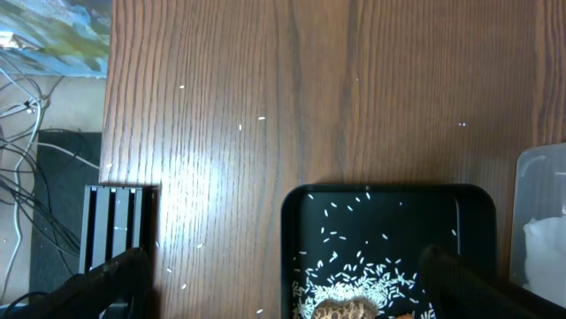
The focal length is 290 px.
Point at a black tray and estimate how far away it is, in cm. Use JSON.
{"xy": [411, 213], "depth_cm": 28.6}
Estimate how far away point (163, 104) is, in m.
0.303
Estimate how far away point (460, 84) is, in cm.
29.3
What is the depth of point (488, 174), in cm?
28.8
